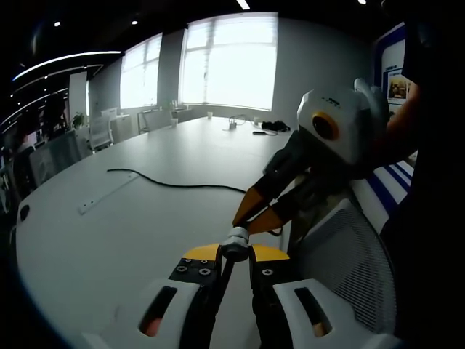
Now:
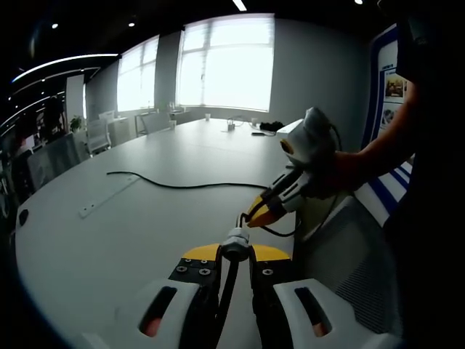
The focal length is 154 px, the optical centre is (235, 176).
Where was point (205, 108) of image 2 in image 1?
[208, 106]
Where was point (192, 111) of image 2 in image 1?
[195, 109]
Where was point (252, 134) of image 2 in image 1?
[253, 133]
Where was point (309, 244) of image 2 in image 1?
[305, 246]
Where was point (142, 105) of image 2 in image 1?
[145, 103]
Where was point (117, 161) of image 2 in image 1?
[117, 158]
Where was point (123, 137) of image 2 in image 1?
[126, 134]
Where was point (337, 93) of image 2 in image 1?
[340, 93]
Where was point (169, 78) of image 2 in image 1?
[172, 76]
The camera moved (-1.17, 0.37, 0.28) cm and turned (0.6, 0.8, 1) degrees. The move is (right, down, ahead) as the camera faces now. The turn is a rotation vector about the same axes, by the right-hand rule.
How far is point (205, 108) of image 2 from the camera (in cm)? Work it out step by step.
In image 1: (208, 106)
Lens distortion: too large to triangulate
Depth ≈ 259.8 cm
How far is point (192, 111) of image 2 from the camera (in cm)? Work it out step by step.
In image 1: (195, 109)
Lens distortion: too large to triangulate
Depth ≈ 271.1 cm
